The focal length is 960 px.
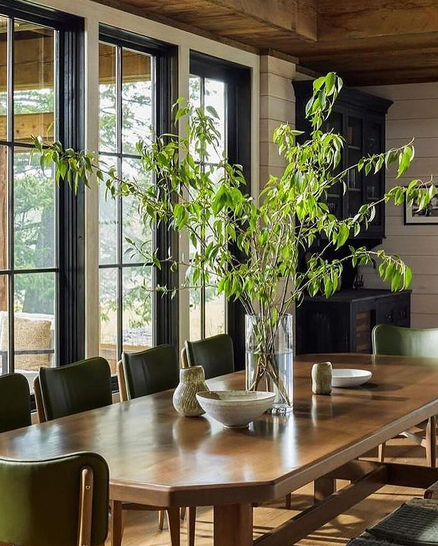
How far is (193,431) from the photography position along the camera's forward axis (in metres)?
3.15

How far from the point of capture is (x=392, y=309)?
7.80 m

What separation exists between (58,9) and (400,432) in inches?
112

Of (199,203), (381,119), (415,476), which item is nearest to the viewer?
(199,203)

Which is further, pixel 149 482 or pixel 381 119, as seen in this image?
pixel 381 119

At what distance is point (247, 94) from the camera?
6.80m

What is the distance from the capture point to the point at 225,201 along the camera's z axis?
307 centimetres

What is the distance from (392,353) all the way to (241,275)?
2.37 m

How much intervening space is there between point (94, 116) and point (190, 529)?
2282 mm

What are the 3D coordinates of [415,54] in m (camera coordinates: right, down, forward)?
(1.44, -1.59, 7.05)

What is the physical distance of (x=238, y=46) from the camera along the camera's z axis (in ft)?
21.6

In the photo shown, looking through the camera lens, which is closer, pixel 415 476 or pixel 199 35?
pixel 415 476

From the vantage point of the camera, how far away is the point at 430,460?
5.14 meters

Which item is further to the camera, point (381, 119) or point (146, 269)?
point (381, 119)

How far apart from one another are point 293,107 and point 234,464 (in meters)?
4.96

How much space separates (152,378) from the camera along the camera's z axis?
13.8 feet

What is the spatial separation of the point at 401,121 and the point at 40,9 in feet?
14.1

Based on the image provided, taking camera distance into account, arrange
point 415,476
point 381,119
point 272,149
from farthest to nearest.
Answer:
1. point 381,119
2. point 272,149
3. point 415,476

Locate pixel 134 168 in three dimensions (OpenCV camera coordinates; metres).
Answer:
(-0.49, -0.61, 5.67)

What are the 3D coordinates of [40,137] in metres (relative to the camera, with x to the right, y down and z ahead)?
(-0.91, -0.70, 4.99)

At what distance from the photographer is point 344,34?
633 centimetres

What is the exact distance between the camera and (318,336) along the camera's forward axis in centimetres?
717

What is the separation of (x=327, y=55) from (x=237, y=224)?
151 centimetres
